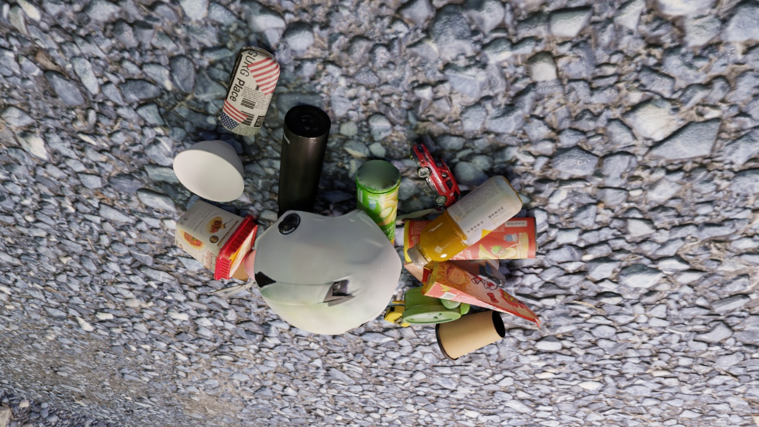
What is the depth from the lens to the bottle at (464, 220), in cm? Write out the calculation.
Edge pixels: (411, 261), (513, 188)
Physical size across the line of sight: about 19.3 cm
Size in pixels = sqrt((513 - 411)^2 + (261 - 188)^2) = 125 px
Focal length: about 540 px
Distance from the camera = focal length * physical size / size in pixels = 540 * 19.3 / 125 = 83.4 cm
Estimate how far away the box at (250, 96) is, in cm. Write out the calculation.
Edge pixels: (263, 48), (237, 133)
Physical size across the line of sight: about 12.9 cm
Size in pixels = sqrt((263 - 237)^2 + (133 - 48)^2) = 89 px
Distance from the camera = focal length * physical size / size in pixels = 540 * 12.9 / 89 = 78.3 cm
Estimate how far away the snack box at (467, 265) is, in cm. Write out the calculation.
Edge pixels: (406, 268), (502, 273)
Physical size across the line of sight: about 18.0 cm
Size in pixels = sqrt((502 - 406)^2 + (273 - 268)^2) = 96 px
Distance from the camera = focal length * physical size / size in pixels = 540 * 18.0 / 96 = 101.2 cm
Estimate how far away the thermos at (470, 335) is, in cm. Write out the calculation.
Edge pixels: (438, 344), (503, 323)
Physical size across the line of sight: about 14.4 cm
Size in pixels = sqrt((503 - 438)^2 + (344 - 323)^2) = 68 px
Distance from the camera = focal length * physical size / size in pixels = 540 * 14.4 / 68 = 114.4 cm
